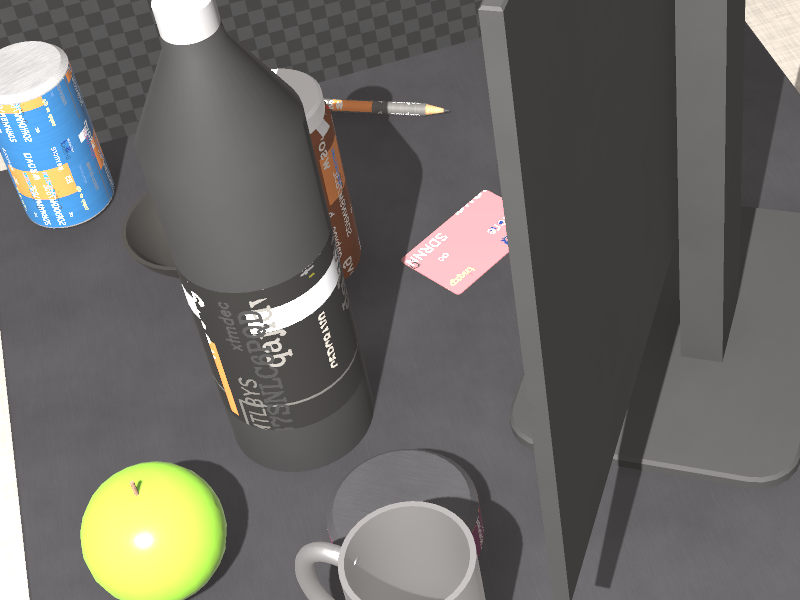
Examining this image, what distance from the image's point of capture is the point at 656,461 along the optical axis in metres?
0.88

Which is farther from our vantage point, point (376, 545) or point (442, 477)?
point (442, 477)

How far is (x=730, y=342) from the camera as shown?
3.069 feet

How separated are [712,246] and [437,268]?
0.735 ft

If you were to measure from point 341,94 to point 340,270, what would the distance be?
0.34 m

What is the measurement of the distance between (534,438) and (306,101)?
1.232 feet

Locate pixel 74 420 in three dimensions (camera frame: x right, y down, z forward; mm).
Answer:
(-205, 76, 980)

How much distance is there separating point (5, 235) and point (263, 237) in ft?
1.27

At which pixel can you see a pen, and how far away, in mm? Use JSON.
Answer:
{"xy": [383, 107], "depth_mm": 1140}

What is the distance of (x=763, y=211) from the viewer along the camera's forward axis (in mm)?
1008

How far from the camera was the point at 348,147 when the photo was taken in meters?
1.13

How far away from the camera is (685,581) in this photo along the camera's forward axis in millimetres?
837

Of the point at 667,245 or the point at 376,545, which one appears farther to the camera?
the point at 667,245

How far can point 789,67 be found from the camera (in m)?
2.27

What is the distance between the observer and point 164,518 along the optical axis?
2.718ft

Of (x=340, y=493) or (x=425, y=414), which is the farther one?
(x=425, y=414)

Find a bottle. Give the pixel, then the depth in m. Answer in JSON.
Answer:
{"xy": [252, 243], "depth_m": 0.792}

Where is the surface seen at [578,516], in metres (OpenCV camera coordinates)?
(0.081, 0.098, 0.702)

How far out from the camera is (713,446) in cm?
88.4
